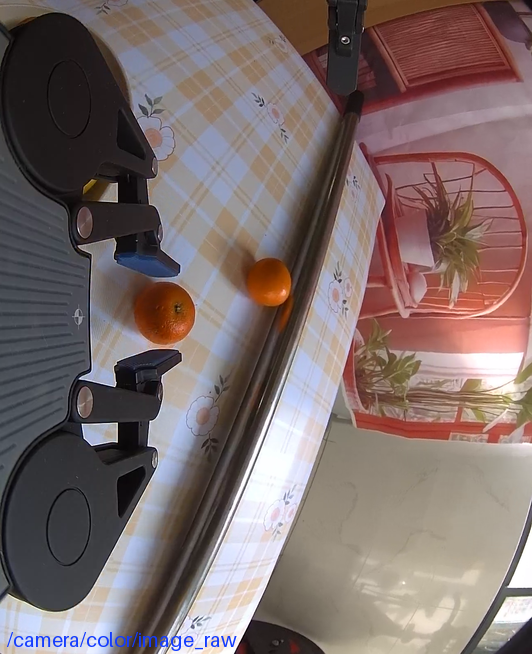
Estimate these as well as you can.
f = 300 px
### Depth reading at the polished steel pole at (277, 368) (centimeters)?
24cm

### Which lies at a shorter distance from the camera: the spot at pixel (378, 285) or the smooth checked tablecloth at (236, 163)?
The smooth checked tablecloth at (236, 163)

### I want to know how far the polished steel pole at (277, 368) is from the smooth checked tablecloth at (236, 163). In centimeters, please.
18cm

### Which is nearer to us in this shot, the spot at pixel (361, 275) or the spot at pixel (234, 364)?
The spot at pixel (234, 364)

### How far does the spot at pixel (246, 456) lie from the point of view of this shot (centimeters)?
21cm

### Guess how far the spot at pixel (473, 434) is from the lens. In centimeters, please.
74cm

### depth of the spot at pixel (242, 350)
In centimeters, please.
25cm

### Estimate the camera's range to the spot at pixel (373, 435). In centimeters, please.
111cm

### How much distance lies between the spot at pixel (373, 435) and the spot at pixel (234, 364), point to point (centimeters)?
112cm

